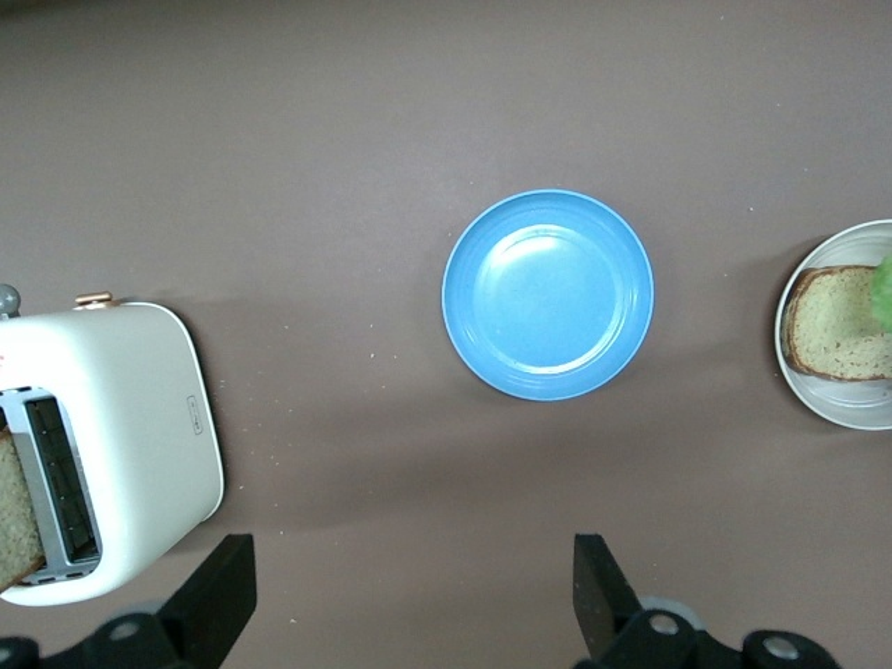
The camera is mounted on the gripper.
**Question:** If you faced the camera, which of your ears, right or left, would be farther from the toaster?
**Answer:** Left

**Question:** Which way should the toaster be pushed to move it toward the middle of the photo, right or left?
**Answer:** Right

